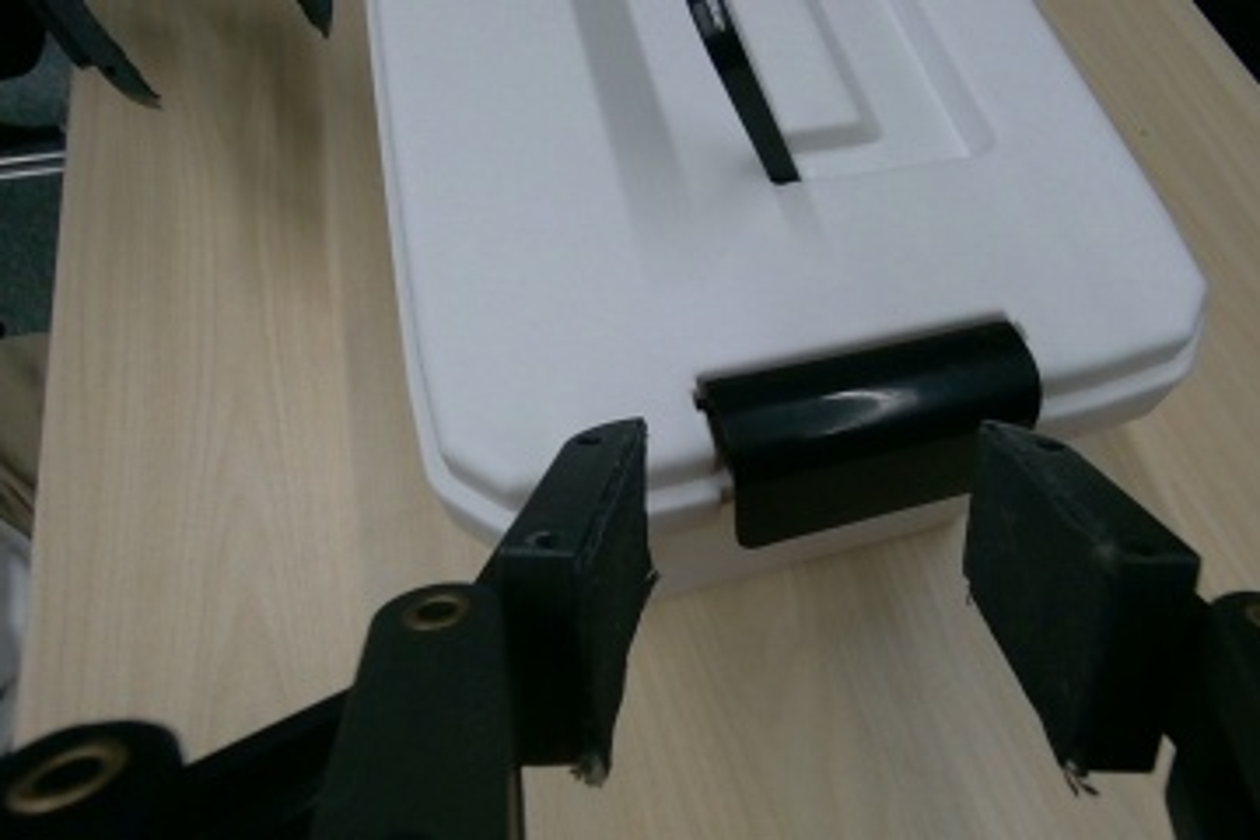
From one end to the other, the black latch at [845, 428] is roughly 67 millimeters.
